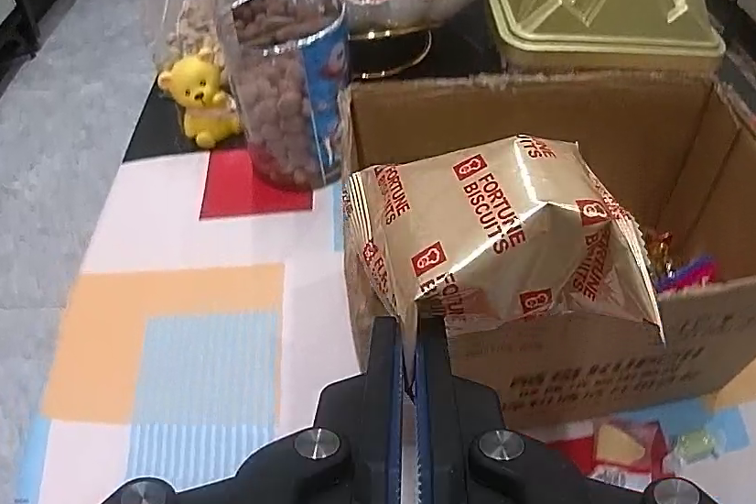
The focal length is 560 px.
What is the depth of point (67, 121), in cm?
121.4
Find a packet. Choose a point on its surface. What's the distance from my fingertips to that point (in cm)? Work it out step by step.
Where the fingertips would meet: at (406, 338), depth ≈ 13.1 cm
Packet: at (487, 235), depth ≈ 10.9 cm
Forward = object depth − fingertip depth = 10.9 − 13.1 = -2.2 cm
Right of the fingertips ≈ 1.6 cm
Down from the fingertips ≈ -2.6 cm
Total distance = √(forward² + right² + down²) = √((-2.2)² + 1.6² + (-2.6)²) = 3.8 cm
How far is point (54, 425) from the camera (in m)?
0.313
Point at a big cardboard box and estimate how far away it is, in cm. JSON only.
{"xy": [675, 145], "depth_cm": 34.7}
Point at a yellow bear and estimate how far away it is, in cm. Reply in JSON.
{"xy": [192, 79], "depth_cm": 46.4}
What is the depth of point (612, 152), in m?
0.348
